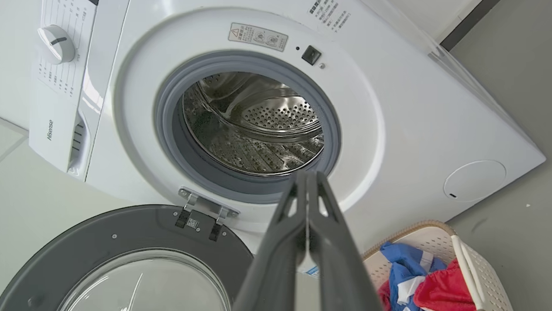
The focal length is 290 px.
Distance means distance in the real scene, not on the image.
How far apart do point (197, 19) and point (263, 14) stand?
0.307 feet

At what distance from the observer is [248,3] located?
0.38 meters

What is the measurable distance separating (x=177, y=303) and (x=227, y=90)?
60.1 centimetres

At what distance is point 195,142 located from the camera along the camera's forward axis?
0.65 m

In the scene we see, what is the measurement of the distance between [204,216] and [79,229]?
223 millimetres

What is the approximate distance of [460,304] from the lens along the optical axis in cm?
41.5

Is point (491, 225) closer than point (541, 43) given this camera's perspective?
Yes

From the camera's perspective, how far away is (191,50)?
1.474 ft

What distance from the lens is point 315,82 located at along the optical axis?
1.499 feet

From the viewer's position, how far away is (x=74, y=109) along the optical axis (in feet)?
1.78

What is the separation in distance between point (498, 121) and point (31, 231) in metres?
1.43

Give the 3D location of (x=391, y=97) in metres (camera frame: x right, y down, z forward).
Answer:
(0.175, -0.089, 0.434)

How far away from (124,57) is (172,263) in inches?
14.86

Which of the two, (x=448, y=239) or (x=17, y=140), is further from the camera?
(x=17, y=140)

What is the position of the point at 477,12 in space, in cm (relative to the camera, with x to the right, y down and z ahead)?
(62.7, -45.0, 85.3)

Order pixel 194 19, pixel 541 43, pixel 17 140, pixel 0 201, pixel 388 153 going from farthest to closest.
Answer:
pixel 17 140 → pixel 0 201 → pixel 541 43 → pixel 388 153 → pixel 194 19

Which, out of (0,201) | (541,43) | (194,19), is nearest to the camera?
(194,19)

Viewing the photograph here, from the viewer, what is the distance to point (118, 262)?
1.787ft

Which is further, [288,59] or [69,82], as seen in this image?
[69,82]

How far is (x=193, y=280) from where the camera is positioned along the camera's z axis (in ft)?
1.91

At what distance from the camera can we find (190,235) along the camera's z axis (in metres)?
0.62

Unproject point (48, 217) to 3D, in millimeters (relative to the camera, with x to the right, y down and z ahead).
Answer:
(-852, 232, 1136)

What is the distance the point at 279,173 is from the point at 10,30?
1163 mm
